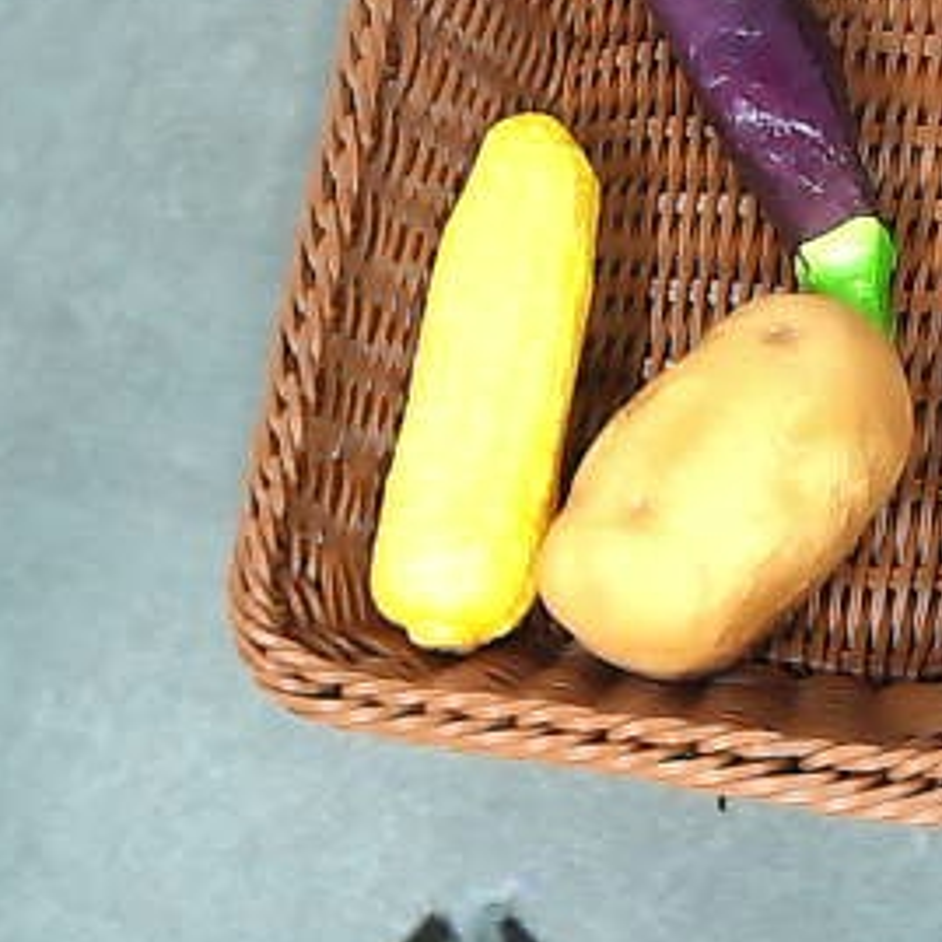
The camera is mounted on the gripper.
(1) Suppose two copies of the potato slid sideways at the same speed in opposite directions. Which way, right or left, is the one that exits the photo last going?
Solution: Left
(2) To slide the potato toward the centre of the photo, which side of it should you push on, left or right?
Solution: Right
